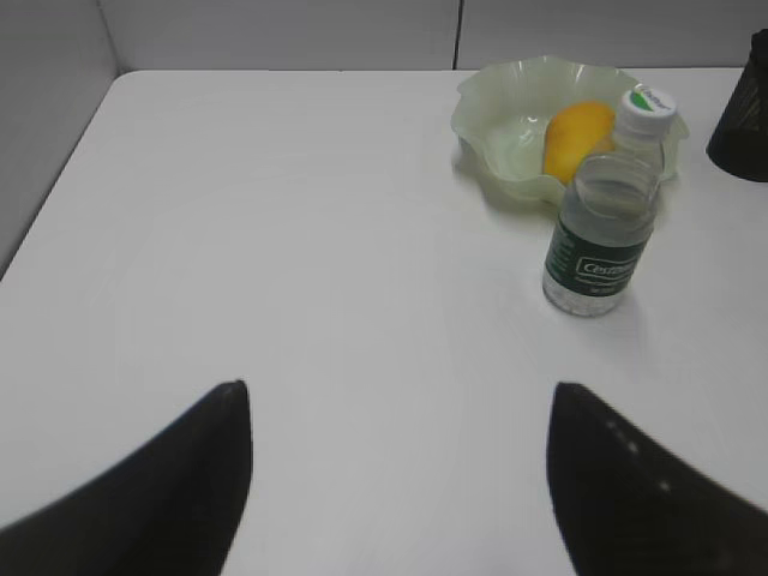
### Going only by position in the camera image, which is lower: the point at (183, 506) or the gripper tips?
The point at (183, 506).

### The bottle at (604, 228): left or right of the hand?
Right.

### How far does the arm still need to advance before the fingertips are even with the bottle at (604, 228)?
26.8cm.

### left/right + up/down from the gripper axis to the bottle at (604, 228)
Right by 13.8cm and down by 3.8cm.

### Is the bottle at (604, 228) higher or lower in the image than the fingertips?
Higher.

